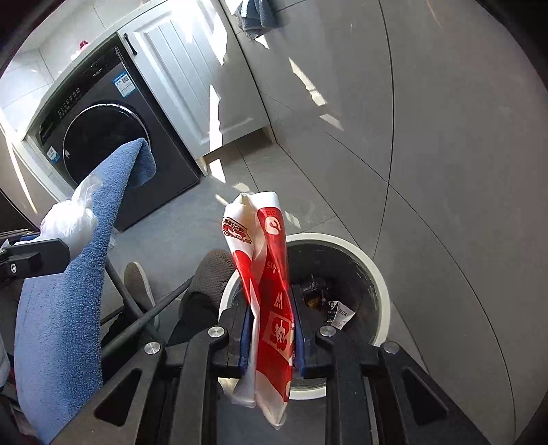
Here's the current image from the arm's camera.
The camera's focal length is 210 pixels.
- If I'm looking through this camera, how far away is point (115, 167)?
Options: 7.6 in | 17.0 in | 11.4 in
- 11.4 in
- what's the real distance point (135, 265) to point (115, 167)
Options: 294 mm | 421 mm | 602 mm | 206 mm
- 602 mm
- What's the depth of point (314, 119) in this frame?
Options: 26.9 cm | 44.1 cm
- 44.1 cm
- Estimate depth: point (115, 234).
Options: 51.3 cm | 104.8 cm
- 104.8 cm
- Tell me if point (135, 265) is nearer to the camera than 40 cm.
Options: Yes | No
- No
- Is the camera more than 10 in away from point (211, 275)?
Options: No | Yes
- Yes
